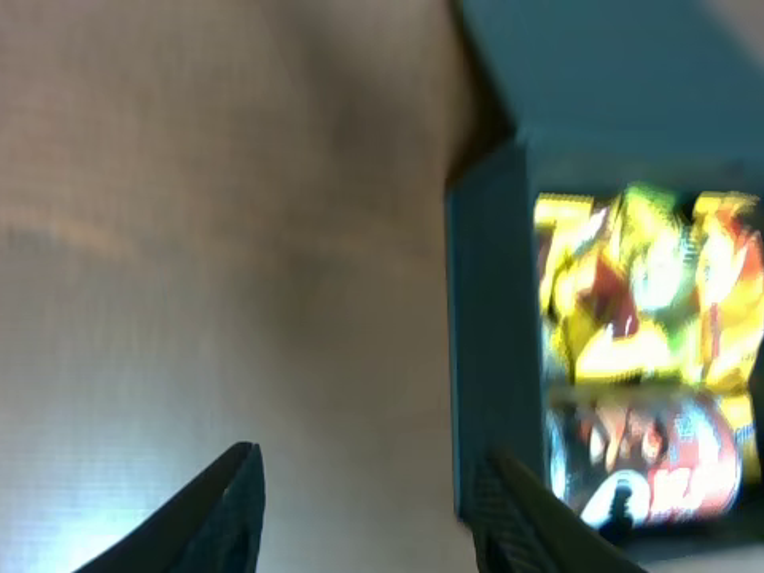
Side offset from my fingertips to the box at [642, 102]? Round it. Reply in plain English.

The left/right displacement of the box at [642, 102] relative to the tool tip is 0.14 meters right.

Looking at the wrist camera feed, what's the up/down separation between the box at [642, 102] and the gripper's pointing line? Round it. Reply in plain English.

The TCP, moving up or down in the tool frame to center on the box at [642, 102], needs to go 0.04 meters up.

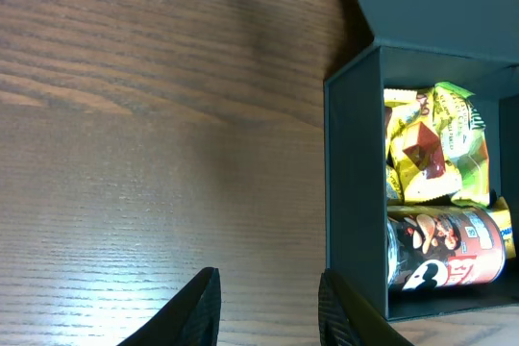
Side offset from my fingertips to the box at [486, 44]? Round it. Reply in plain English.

The left/right displacement of the box at [486, 44] relative to the tool tip is 0.17 meters right.

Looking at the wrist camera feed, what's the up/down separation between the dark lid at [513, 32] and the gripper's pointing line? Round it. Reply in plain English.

The TCP, moving up or down in the tool frame to center on the dark lid at [513, 32], needs to go 0.06 meters up.

